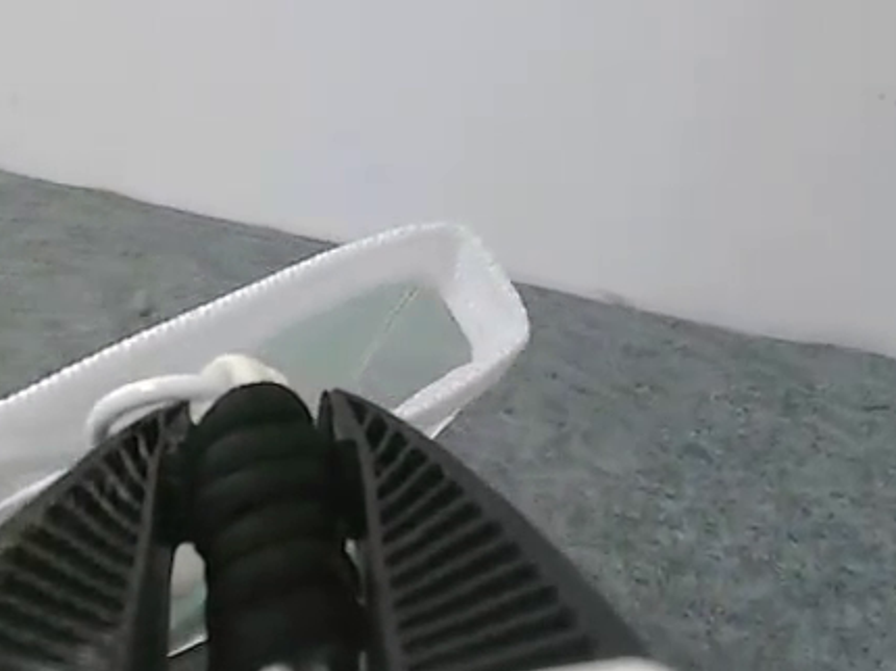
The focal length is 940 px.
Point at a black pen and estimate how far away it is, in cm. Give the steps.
Location: (265, 549)
Edge pixels: (197, 551), (347, 541)
Apparent size = √((347 - 197)² + (551 - 541)²) = 150 px
Physical size ≈ 1.7 cm
Distance from the camera = focal length · physical size / apparent size = 940 · 1.7 / 150 = 10.7 cm
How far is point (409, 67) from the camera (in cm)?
47.0
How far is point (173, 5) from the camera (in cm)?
48.9
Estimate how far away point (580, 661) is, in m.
0.08
